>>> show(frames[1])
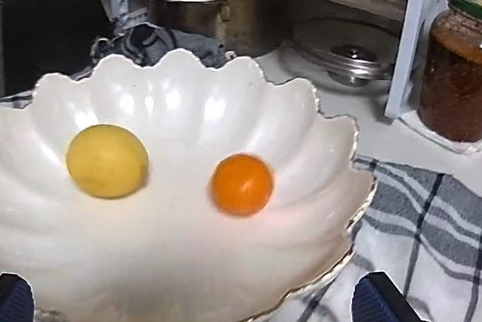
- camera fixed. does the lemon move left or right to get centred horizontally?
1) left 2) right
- 2
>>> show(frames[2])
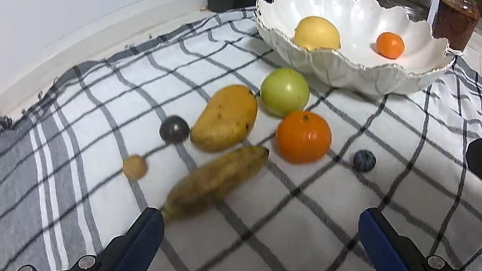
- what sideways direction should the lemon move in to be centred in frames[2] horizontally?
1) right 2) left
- 2
